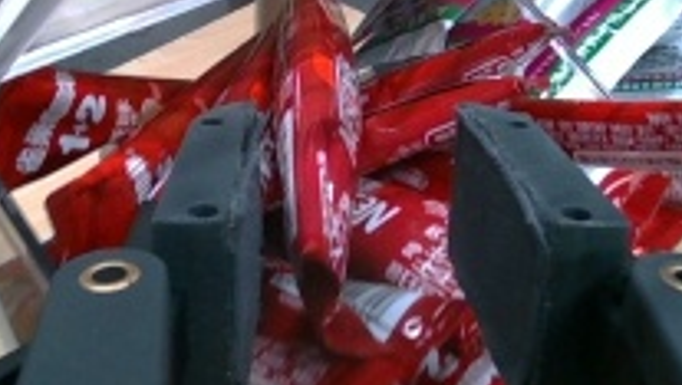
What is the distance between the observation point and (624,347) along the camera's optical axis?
0.068 meters

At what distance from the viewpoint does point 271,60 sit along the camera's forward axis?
153 mm

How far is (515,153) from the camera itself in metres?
0.081

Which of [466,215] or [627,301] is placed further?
[466,215]

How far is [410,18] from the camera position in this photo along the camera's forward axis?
209 millimetres

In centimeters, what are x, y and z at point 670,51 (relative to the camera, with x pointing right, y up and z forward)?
(10.0, 4.4, 22.2)

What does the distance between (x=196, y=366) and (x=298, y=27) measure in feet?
0.308

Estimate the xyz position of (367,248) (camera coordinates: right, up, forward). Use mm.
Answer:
(4, -9, 127)

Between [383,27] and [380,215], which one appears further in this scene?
[383,27]

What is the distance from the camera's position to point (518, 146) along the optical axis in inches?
3.26

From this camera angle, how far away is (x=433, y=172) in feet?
0.483

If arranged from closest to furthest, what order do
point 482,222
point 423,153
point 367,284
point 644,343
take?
1. point 644,343
2. point 482,222
3. point 367,284
4. point 423,153

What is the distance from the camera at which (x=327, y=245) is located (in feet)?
0.327

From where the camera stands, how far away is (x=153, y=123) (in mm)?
129

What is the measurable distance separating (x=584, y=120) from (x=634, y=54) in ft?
0.156

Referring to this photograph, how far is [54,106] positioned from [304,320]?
0.192 feet

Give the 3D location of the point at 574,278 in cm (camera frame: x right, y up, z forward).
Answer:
(2.2, -0.8, 7.0)

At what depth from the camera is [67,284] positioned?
64 millimetres

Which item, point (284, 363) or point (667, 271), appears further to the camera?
point (284, 363)

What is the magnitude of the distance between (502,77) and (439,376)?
7.1 centimetres

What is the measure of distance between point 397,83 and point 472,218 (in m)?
0.076

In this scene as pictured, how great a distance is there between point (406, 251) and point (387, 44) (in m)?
0.097

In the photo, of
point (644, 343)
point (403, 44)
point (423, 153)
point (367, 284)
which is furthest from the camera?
point (403, 44)
